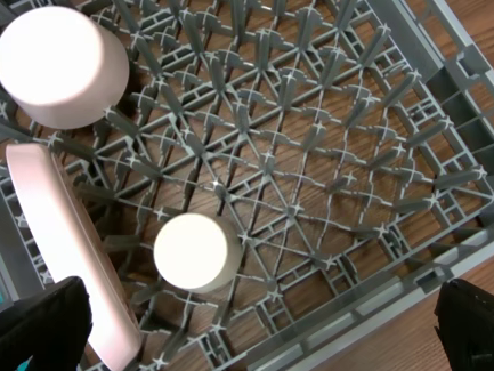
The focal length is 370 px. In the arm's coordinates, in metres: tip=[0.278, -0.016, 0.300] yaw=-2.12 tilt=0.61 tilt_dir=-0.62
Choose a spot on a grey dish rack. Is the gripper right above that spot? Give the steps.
Grey dish rack: at (252, 97)
Spot straight below the gripper: (252, 249)
Gap right in the picture ≈ -0.001 m
Gap up in the picture ≈ 0.162 m
Picture right, in the arm's axes = (cos(yaw), sin(yaw)) = (cos(-2.12), sin(-2.12)) = (-0.522, -0.853)
Picture up, in the arm's axes = (-sin(yaw), cos(yaw)) = (0.853, -0.522)
Move = gap right × picture right + gap up × picture up = -0.001 × (-0.522, -0.853) + 0.162 × (0.853, -0.522) = (0.139, -0.084) m
Goal = tip + move = (0.278, -0.016) + (0.139, -0.084) = (0.417, -0.100) m
Length of the move = √(0.139² + (-0.084)²) = 0.162 m
Lined up (within 0.02 m)? 0.162 ≥ 0.02, so no
